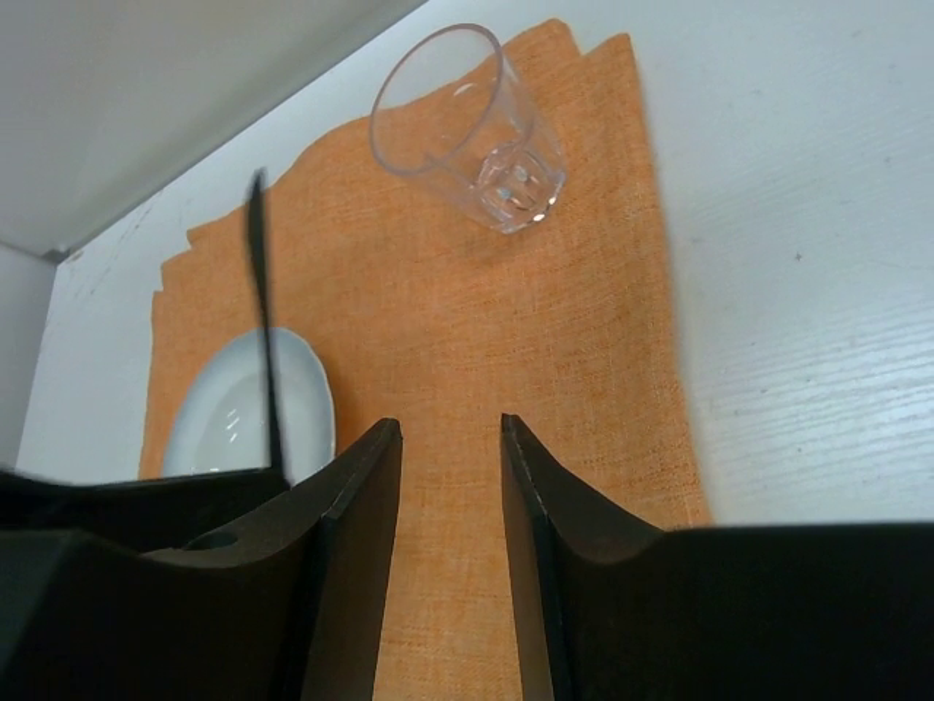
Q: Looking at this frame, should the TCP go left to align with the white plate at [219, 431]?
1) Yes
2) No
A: 1
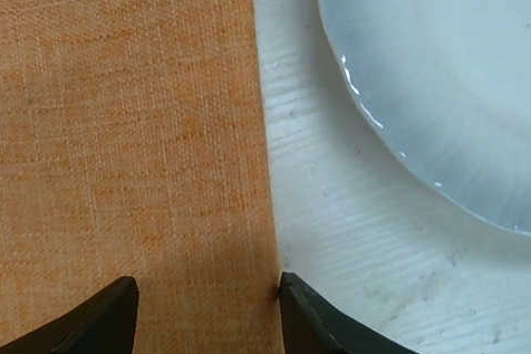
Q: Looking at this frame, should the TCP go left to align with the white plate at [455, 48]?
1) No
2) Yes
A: 1
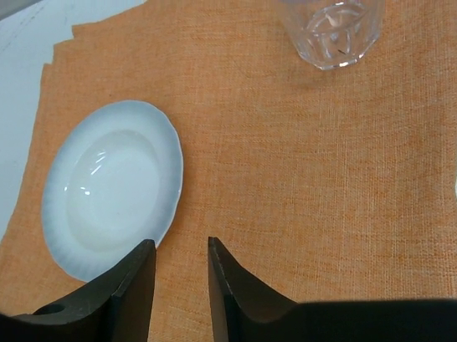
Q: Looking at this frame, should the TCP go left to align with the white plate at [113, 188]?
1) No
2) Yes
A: 2
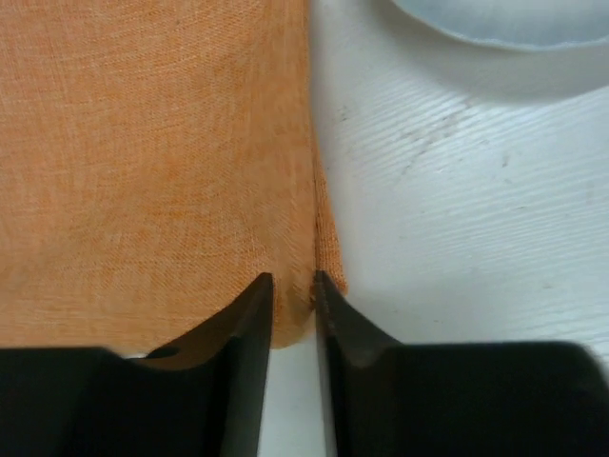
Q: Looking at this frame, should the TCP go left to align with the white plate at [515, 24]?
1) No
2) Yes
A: 1
